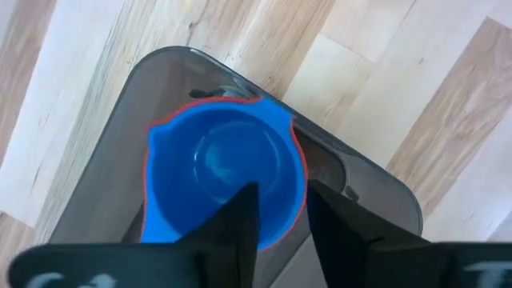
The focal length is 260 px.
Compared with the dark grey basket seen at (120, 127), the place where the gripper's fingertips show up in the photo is lower.
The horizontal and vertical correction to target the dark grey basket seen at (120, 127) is 11.6 centimetres to the left and 0.2 centimetres up.
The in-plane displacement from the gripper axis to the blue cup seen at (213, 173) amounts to 4.2 centimetres to the left and 2.3 centimetres down.
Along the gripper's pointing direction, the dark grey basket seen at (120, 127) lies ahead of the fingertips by 9.2 centimetres.
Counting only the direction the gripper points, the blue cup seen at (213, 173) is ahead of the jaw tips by 6.6 centimetres.
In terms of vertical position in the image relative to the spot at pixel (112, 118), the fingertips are further down.
